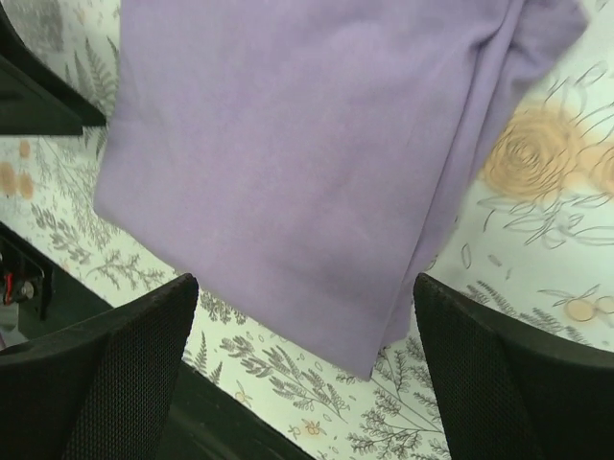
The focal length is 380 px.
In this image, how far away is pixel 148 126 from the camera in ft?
0.884

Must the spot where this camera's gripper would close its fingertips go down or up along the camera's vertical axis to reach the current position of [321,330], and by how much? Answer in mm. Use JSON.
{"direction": "down", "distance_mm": 36}

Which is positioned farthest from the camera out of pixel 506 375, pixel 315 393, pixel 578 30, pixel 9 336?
pixel 9 336

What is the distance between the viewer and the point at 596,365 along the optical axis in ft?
0.200

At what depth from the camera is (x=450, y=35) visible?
0.182m

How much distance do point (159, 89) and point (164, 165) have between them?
53 millimetres

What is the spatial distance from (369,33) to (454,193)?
9.3 cm

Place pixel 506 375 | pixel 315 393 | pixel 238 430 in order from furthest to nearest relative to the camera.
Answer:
pixel 238 430, pixel 315 393, pixel 506 375

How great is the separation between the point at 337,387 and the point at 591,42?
22.8 centimetres

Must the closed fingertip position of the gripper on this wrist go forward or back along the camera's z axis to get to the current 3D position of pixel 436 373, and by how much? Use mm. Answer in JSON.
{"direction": "back", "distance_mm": 28}

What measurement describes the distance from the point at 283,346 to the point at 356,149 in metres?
0.145

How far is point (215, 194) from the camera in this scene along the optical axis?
0.794 ft

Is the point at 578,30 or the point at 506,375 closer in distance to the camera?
the point at 506,375

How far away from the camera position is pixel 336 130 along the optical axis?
0.204m

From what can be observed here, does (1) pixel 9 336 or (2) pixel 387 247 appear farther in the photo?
(1) pixel 9 336

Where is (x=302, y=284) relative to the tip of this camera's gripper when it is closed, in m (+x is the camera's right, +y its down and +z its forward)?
(-0.001, 0.009, 0.066)

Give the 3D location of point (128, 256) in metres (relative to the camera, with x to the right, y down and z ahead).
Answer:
(-0.160, 0.020, 0.334)

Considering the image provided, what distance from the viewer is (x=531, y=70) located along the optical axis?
172 mm

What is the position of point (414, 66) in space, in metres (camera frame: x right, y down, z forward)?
(0.054, -0.083, 0.186)

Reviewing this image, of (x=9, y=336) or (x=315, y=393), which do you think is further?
(x=9, y=336)

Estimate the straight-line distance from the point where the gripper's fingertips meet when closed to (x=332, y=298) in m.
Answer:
0.064

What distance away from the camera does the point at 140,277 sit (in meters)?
0.330

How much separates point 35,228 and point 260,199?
0.321 meters

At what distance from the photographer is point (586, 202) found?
169mm

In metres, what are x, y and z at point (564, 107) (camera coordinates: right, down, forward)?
(0.116, -0.057, 0.168)

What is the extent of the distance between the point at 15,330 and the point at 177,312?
0.474m

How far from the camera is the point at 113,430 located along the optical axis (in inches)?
3.39
